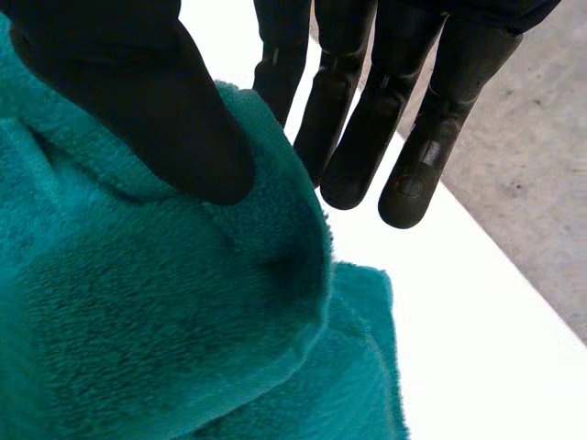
Compute the depth of the surface at (468, 248) in camera coordinates. In cm, please. -> roughly 48.5 cm
For this image, determine the depth of the surface at (564, 220). In cm, please. -> roughly 49.5 cm
Next, the distance between the surface at (564, 301) and the surface at (560, 135). In cm, please. -> roughly 23.3 cm
Give me the depth of the surface at (564, 301). In cm, please. -> roughly 50.9 cm
depth of the surface at (510, 297)
In cm, please. -> roughly 46.8 cm
